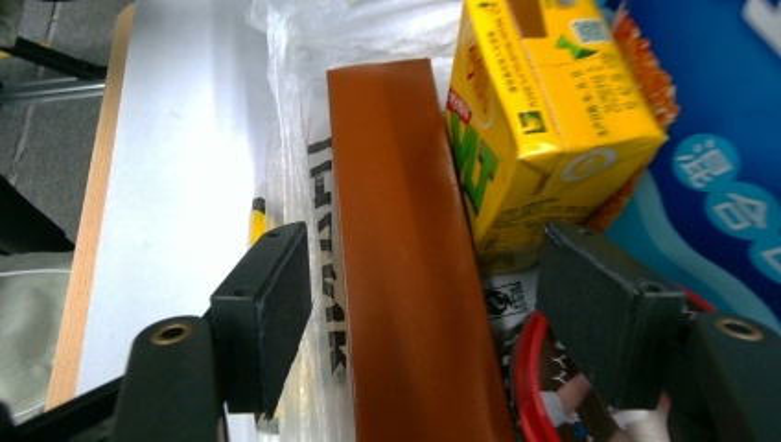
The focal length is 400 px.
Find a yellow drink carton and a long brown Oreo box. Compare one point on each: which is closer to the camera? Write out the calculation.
Yellow drink carton: pixel (542, 102), depth: about 10.7 cm
Long brown Oreo box: pixel (406, 258), depth: about 14.4 cm
Compare the depths: 10.7 < 14.4
Closer to the camera: yellow drink carton
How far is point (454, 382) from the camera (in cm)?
12.7
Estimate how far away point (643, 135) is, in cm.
10.2
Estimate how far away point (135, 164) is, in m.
0.226
